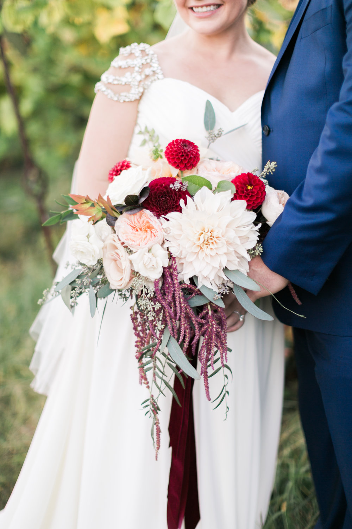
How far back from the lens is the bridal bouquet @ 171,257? 1.1 metres
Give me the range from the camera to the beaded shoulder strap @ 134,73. 1.3 metres
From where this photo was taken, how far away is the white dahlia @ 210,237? 1.1 metres
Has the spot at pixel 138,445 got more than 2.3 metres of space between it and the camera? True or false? false
